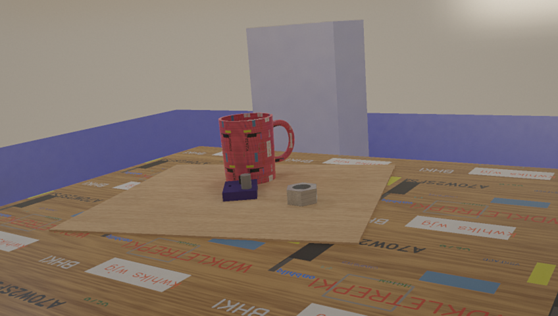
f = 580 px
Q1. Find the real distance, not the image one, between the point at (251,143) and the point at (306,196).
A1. 151mm

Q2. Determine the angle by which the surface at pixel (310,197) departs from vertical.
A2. 0°

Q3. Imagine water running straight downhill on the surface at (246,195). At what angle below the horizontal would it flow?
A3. 90°

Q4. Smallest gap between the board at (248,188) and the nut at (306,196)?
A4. 45mm

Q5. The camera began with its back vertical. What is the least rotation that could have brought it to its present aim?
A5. 12°

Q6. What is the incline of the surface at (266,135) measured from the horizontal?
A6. 89°

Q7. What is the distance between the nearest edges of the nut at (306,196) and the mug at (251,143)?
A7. 103mm

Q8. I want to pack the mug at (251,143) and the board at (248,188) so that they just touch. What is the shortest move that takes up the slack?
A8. 15mm

